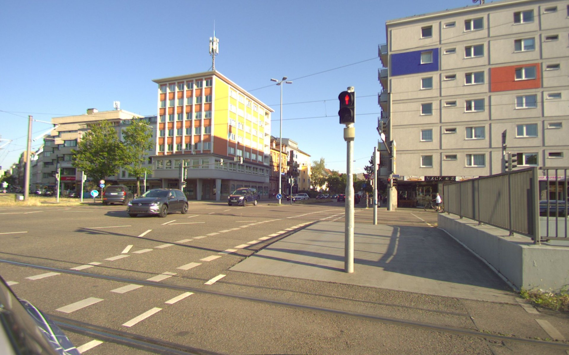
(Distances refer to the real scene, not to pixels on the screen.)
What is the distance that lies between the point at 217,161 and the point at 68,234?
145ft

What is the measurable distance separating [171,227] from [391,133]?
24303 millimetres

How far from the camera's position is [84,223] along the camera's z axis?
12616 mm

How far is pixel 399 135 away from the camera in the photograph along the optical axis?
33.0m

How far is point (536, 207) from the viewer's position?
14.8ft

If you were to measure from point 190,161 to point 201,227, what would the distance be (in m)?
44.4

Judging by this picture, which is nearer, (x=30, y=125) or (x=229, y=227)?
(x=229, y=227)

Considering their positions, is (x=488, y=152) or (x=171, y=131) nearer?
(x=488, y=152)

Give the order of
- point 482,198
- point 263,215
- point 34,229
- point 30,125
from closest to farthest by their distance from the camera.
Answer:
point 482,198 → point 34,229 → point 263,215 → point 30,125

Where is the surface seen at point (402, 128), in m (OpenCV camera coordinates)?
(13.66, -5.25, 32.95)

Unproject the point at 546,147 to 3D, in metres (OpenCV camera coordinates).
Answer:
(25.38, -2.67, 28.17)

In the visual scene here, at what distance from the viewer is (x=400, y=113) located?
33.1 metres

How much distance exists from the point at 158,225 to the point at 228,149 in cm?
4642

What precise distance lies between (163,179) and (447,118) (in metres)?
47.2

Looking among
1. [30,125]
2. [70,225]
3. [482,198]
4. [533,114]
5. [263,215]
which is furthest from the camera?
[533,114]

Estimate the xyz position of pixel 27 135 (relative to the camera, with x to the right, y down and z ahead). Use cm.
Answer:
(-2095, -328, 2455)

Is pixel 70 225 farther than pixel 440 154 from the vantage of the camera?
No

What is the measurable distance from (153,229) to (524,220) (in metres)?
10.8

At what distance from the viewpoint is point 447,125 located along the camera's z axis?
31.4 metres

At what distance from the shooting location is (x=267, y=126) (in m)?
77.1

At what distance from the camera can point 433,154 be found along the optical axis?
104 feet

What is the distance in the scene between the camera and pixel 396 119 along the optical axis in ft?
109

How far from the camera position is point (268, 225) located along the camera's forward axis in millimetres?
12332
